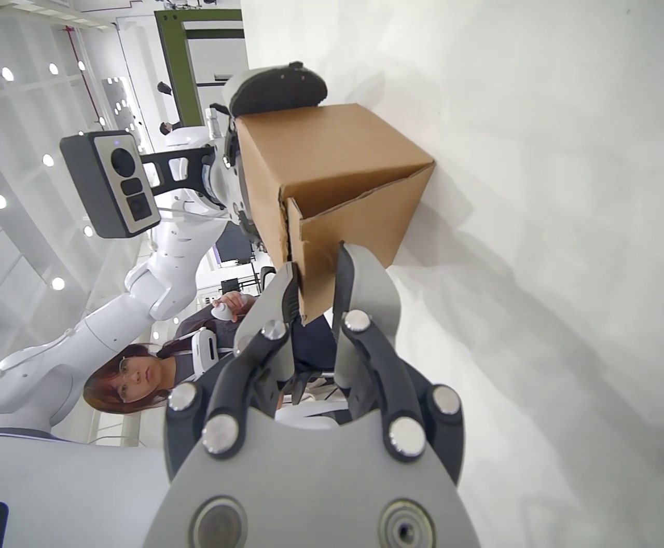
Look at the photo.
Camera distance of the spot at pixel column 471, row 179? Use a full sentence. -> The depth of the spot at pixel column 471, row 179 is 10.1 cm.
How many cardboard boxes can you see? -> Just one
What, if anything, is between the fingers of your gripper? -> A flap of the brown cardboard box is between my gripper's fingers.
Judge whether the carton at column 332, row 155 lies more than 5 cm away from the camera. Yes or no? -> Yes
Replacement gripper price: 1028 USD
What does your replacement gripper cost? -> The replacement gripper costs 1028 USD.
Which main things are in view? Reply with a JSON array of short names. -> ["cardboard box", "gripper", "white robot arm", "camera module", "person with glasses", "white surface", "green frame", "ceiling lights"]
